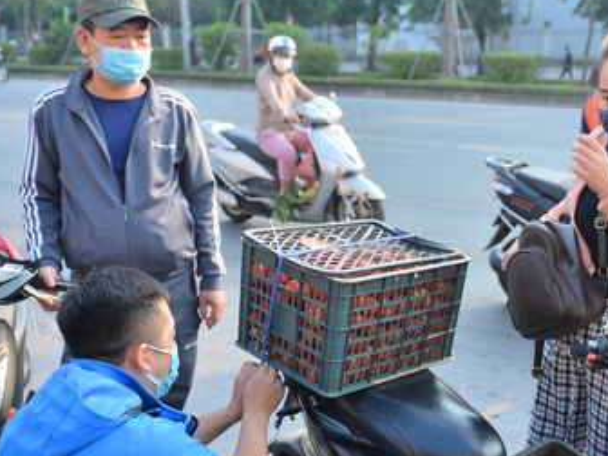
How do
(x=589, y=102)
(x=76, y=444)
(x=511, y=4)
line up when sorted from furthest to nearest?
1. (x=511, y=4)
2. (x=589, y=102)
3. (x=76, y=444)

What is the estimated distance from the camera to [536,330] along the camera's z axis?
2306 mm

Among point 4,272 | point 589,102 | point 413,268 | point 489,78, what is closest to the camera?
point 413,268

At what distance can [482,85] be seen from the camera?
78.8 feet

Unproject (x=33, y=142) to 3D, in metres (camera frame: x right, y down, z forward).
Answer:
(-0.91, -0.29, 3.06)

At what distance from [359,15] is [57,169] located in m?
37.5

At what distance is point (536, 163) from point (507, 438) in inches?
290

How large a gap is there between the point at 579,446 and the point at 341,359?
0.95 metres

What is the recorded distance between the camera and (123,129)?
3068 mm

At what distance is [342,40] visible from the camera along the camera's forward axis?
41.3 m

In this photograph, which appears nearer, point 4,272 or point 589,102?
point 4,272

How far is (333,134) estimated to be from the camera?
8.06 metres

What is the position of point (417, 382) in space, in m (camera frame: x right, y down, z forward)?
(0.32, 0.44, 2.45)

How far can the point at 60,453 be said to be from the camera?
1.64 meters

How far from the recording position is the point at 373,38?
31.6 metres

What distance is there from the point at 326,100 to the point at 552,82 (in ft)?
68.6

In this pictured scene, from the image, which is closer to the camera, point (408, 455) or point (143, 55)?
point (408, 455)

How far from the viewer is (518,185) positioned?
5497 mm

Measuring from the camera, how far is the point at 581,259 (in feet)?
7.71

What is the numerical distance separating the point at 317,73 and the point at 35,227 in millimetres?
25648

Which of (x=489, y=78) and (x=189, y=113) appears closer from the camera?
(x=189, y=113)

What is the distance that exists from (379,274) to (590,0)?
32.9 m

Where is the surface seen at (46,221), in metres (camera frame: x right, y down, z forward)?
(-0.89, -0.02, 3.12)
